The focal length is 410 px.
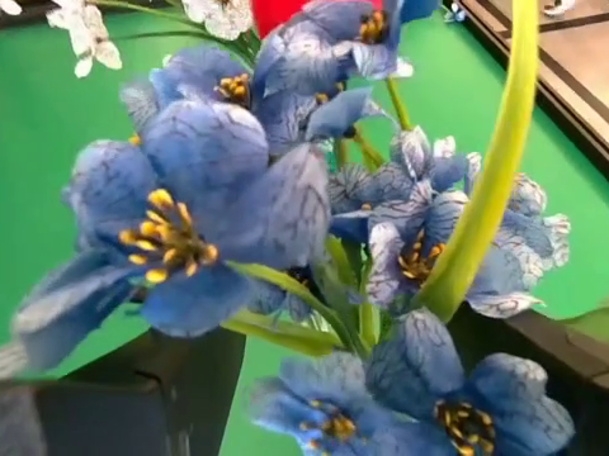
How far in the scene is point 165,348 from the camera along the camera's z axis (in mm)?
67

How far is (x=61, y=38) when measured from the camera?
2.083 feet

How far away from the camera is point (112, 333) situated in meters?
0.369

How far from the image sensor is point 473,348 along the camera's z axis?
9.1 centimetres

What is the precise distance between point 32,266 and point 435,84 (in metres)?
0.529

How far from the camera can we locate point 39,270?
0.403m

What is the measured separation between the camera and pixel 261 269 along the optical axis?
0.237 feet

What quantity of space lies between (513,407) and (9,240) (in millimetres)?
492

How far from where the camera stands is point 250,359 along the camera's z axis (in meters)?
0.349

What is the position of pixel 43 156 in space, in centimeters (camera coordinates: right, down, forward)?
(-31.0, -8.5, 48.9)

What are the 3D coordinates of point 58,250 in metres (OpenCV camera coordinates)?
(-0.247, 0.022, 0.416)

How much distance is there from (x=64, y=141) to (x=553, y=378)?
567 millimetres

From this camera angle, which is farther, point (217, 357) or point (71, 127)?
point (71, 127)

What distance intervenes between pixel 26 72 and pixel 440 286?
27.40 inches

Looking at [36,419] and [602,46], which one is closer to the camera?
[36,419]

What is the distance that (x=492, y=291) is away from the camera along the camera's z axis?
3.45 inches
